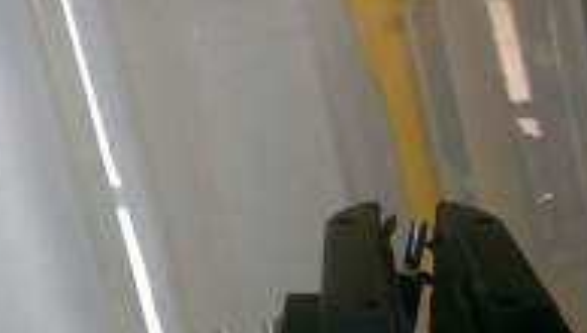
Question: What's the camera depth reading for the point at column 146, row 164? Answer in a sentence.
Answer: The range from the camera to the point at column 146, row 164 is 28.6 centimeters.

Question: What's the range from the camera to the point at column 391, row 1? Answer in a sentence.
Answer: The camera depth at the point at column 391, row 1 is 28.4 centimeters.

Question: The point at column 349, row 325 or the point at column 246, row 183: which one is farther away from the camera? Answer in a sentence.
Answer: Ranking the point at column 349, row 325 and the point at column 246, row 183 by depth, the farther comes out as the point at column 246, row 183.

